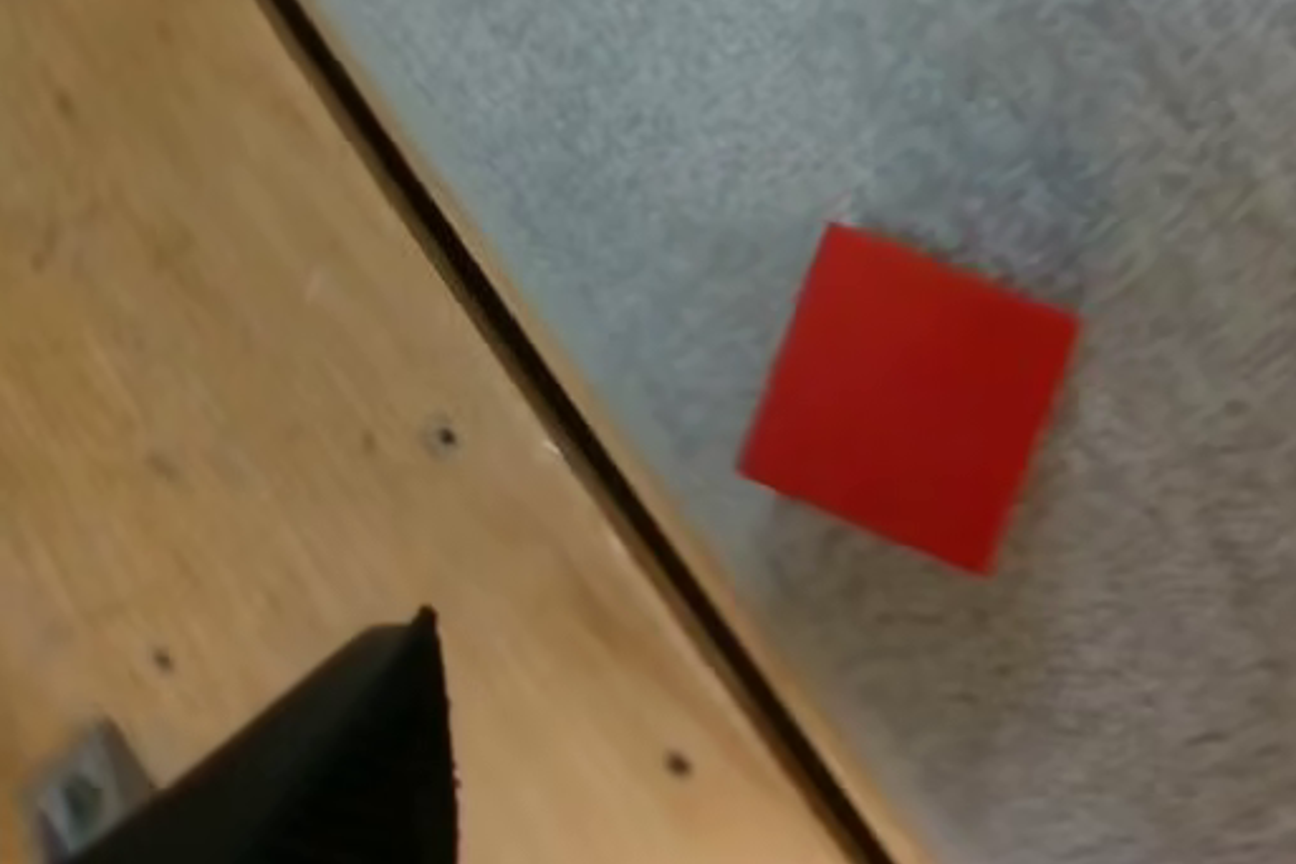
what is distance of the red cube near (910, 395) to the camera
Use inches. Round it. Close to 9 in.
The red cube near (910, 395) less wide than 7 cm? Yes.
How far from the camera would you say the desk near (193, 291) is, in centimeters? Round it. Depth: 28 cm.
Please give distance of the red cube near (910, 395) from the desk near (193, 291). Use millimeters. roughly 142 mm
